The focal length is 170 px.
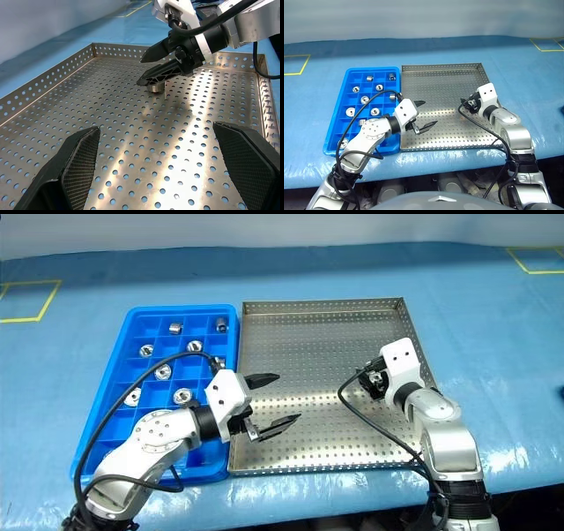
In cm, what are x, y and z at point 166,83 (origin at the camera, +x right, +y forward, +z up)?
(5.4, 34.3, 4.4)

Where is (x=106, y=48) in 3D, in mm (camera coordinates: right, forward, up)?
(-87, 450, 151)

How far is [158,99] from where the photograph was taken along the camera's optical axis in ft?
1.021

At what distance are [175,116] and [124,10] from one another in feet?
2.673

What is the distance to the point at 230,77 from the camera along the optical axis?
34.1 centimetres

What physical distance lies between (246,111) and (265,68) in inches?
3.67

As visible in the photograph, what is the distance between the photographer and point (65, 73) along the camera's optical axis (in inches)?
15.49

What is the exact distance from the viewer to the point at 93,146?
0.091 metres

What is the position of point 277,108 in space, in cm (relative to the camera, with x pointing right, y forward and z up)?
(21.7, 26.9, -0.4)

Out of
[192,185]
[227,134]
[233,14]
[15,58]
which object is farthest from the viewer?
[15,58]

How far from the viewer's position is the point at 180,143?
0.770 ft

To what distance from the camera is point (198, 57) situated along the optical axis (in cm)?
24.3

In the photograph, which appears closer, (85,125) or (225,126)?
(225,126)

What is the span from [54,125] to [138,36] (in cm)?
43.8

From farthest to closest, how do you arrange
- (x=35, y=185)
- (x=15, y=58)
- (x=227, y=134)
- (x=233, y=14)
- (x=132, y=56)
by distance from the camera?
(x=15, y=58)
(x=132, y=56)
(x=233, y=14)
(x=227, y=134)
(x=35, y=185)

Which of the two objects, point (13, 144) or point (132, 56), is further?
point (132, 56)

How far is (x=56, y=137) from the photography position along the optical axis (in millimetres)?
263

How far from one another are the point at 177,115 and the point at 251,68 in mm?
196

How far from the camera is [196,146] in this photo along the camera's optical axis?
0.752 ft

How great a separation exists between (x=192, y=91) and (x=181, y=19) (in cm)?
13.6

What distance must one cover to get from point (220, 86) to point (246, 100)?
53 millimetres

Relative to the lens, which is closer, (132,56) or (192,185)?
(192,185)

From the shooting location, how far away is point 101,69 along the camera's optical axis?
0.415m
